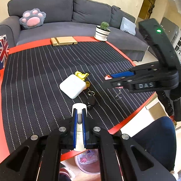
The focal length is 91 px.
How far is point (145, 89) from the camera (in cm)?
9.7
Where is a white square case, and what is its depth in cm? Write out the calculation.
Location: (73, 85)
Edge pixels: (64, 93), (80, 79)
Size in the image = √((80 − 64)² + (93 − 79)²) = 21 px
Physical size ≈ 5.8 cm
Distance from the camera = focal length × physical size / size in the image = 91 × 5.8 / 21 = 25.1 cm
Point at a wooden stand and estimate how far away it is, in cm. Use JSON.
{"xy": [64, 41], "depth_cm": 40.3}
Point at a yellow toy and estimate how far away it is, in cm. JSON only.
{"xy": [82, 75], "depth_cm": 25.9}
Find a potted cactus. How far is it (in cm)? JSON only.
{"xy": [102, 31], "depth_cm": 45.7}
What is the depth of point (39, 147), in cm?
6.0
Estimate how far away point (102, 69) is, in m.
0.332
